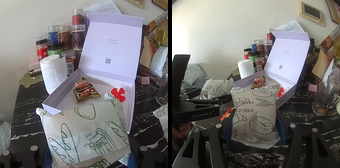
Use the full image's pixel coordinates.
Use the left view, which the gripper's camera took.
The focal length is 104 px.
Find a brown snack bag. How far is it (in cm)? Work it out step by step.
Location: (86, 92)
Edges: (73, 92), (93, 86)
Span in pixels = sqrt((93 - 73)^2 + (92 - 86)^2) = 21 px
Physical span: about 6.7 cm
Distance = focal length * physical span / span in pixels = 104 * 6.7 / 21 = 33.2 cm
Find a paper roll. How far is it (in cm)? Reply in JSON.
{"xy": [54, 74], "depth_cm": 31.3}
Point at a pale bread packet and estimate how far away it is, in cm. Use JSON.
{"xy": [86, 135], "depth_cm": 7.1}
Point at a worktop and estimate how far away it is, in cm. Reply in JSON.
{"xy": [146, 99], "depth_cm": 35.0}
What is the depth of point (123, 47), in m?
0.337
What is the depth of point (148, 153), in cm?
6.4
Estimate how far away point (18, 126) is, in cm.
25.8
